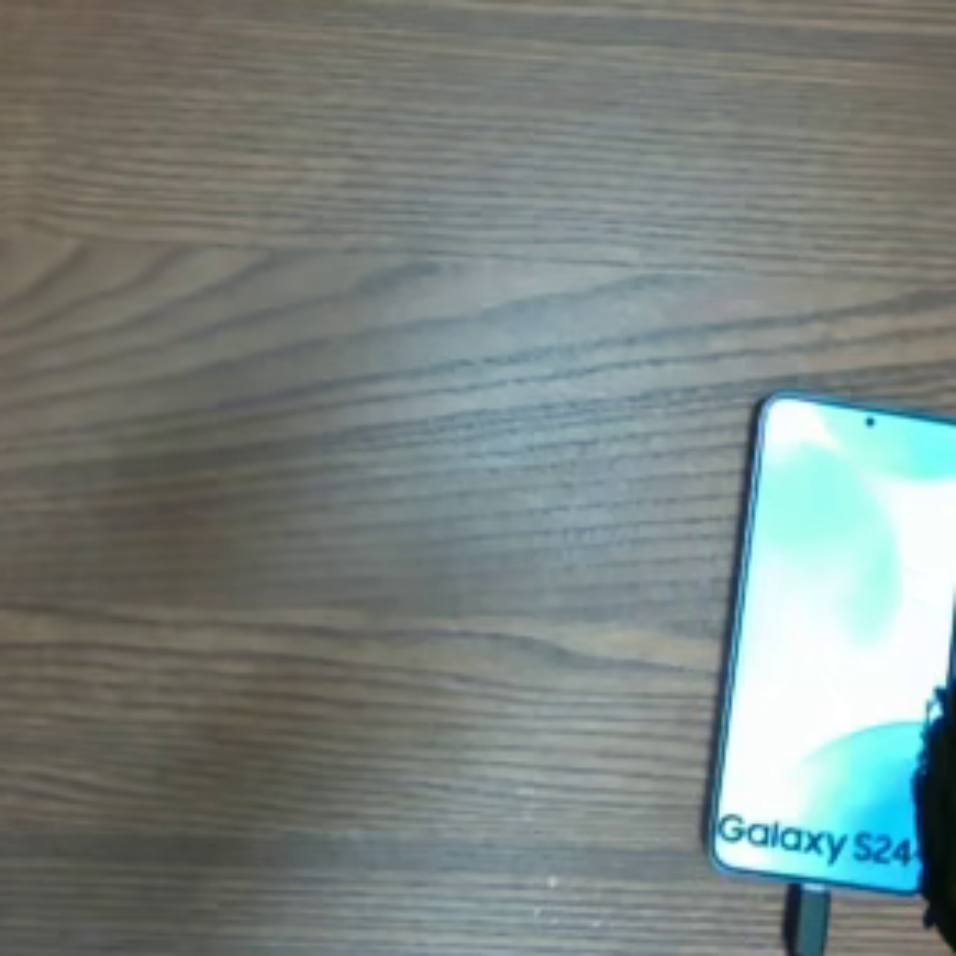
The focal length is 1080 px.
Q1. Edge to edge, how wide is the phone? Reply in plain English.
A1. About 0.074 m across.

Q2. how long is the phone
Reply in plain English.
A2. It measures roughly 0.156 m.

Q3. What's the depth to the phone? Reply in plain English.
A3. That's 0.360 m.

